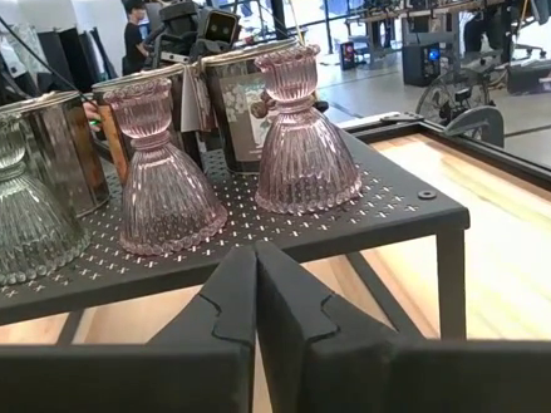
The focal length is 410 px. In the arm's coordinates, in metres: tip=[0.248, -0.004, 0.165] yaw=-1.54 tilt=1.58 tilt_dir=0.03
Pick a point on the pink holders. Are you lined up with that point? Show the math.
Pink holders: pixel (152, 167)
Going straight down, the gripper lands: below the picture
Offset right in the picture ≈ -0.050 m
Offset up in the picture ≈ 0.133 m
Picture right, in the arm's axes = (cos(yaw), sin(yaw)) = (cos(-1.54), sin(-1.54)) = (0.031, -1.000)
Picture up, in the arm's axes = (-sin(yaw), cos(yaw)) = (1.000, 0.031)
Move = offset right · picture right + offset up · picture up = -0.050 · (0.031, -1.000) + 0.133 · (1.000, 0.031) = (0.131, 0.054) m
Goal = tip + move = (0.248, -0.004) + (0.131, 0.054) = (0.379, 0.050) m
Distance to move = √(0.131² + 0.054²) = 0.142 m
Lined up (within 0.02 m)? 0.142 ≥ 0.02, so no
